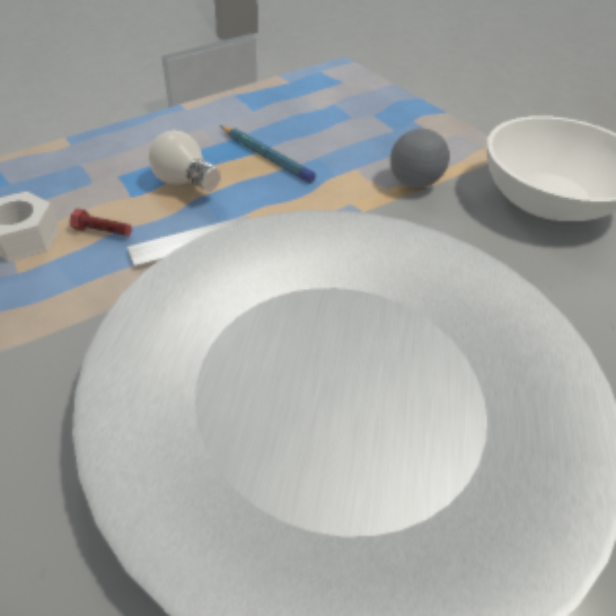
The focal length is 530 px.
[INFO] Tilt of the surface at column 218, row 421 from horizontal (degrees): 0
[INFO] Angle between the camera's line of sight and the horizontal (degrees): 47
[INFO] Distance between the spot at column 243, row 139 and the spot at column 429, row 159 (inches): 5.6
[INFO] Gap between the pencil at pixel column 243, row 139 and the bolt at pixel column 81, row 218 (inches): 4.7
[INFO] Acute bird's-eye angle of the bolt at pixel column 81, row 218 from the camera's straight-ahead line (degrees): 79
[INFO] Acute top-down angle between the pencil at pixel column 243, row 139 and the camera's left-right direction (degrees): 43
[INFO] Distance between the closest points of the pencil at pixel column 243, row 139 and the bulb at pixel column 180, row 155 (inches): 1.8
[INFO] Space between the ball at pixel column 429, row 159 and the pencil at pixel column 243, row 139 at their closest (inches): 2.0
